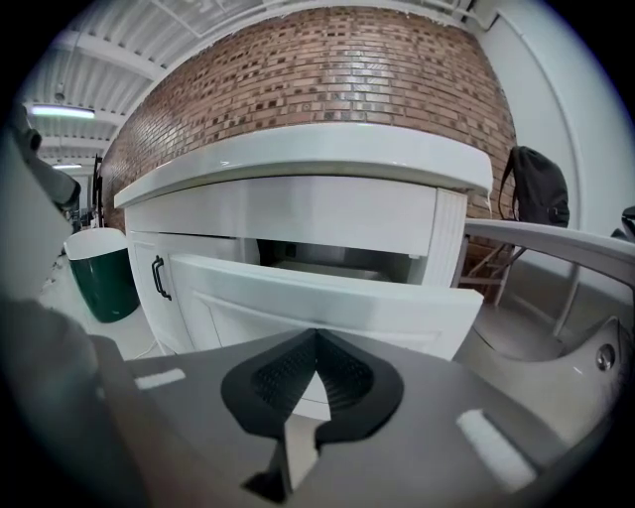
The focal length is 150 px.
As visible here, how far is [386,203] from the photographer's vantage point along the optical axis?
0.167 meters

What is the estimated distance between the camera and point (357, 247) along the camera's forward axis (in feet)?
0.610

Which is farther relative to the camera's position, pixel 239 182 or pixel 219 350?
pixel 239 182

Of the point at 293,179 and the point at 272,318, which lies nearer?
the point at 272,318

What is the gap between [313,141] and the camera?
0.137m

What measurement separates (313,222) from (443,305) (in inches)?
6.35

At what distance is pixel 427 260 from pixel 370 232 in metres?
0.086

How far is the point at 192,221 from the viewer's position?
22.9 centimetres

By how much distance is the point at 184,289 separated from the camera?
0.132 meters

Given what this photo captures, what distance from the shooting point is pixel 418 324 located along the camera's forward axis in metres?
0.095

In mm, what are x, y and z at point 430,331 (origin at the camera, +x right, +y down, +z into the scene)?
(88, 62, 94)

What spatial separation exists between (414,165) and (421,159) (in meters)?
0.011

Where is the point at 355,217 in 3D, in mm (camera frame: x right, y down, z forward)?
(45, -44, 178)

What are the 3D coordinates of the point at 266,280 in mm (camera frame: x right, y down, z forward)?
(-39, 20, 108)

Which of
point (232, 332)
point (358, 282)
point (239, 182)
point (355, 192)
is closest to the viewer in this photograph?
point (358, 282)

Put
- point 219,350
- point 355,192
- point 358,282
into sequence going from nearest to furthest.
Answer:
point 219,350 < point 358,282 < point 355,192

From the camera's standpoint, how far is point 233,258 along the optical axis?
23.0 centimetres

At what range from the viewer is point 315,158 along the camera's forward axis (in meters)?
0.141

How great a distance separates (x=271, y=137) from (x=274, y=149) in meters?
0.017

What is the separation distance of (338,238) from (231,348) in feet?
0.521

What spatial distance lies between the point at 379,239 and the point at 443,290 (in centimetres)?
9.7

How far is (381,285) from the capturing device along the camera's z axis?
0.335 ft

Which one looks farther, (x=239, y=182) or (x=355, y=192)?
(x=239, y=182)
